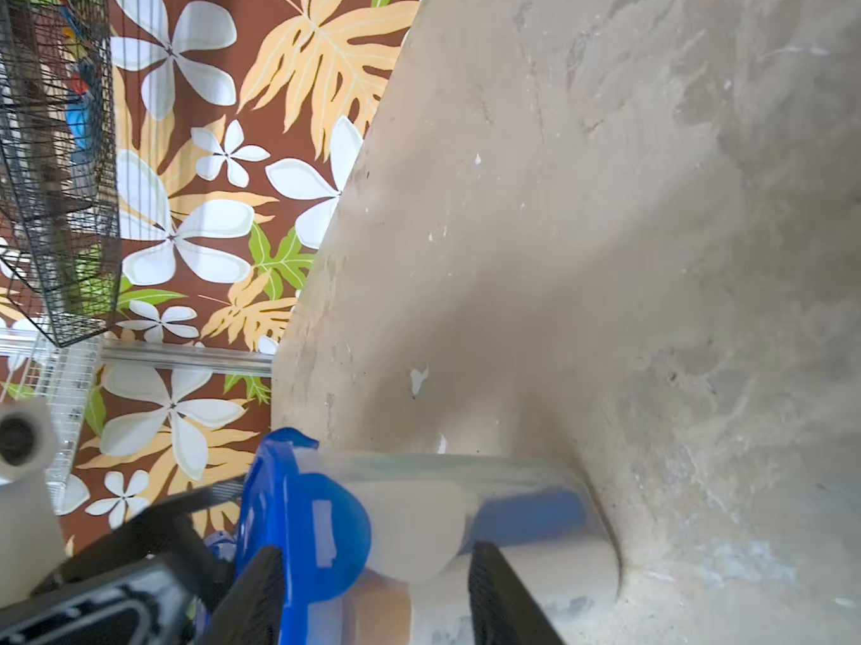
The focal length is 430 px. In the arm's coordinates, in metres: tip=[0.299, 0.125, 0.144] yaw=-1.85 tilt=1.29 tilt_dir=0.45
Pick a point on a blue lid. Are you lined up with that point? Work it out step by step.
Blue lid: pixel (301, 514)
Spot straight below the gripper: (738, 542)
Offset right in the picture ≈ -0.046 m
Offset up in the picture ≈ 0.008 m
Picture right, in the arm's axes = (cos(yaw), sin(yaw)) = (cos(-1.85), sin(-1.85)) = (-0.276, -0.961)
Picture up, in the arm's axes = (-sin(yaw), cos(yaw)) = (0.961, -0.276)
Move = offset right × picture right + offset up × picture up = -0.046 × (-0.276, -0.961) + 0.008 × (0.961, -0.276) = (0.020, 0.042) m
Target = tip + move = (0.299, 0.125) + (0.020, 0.042) = (0.319, 0.167) m
Length of the move = √(0.020² + 0.042²) = 0.047 m
Lined up (within 0.02 m)? 0.047 ≥ 0.02, so no
